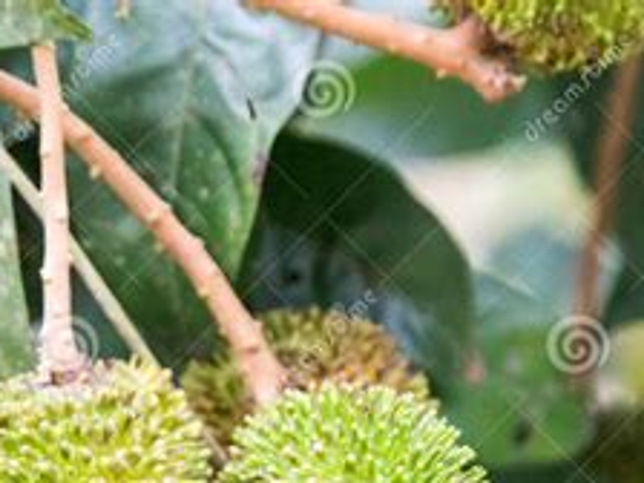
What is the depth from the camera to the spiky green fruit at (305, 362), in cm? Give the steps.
Opposite edges: (187, 394), (400, 343)
Actual size across the line of sight ≈ 3.5 cm
Apparent size = √((400 - 187)² + (394 - 343)²) = 219 px
Focal length ≈ 3850 px
Distance = focal length · actual size / apparent size = 3850 · 3.5 / 219 = 61.5 cm
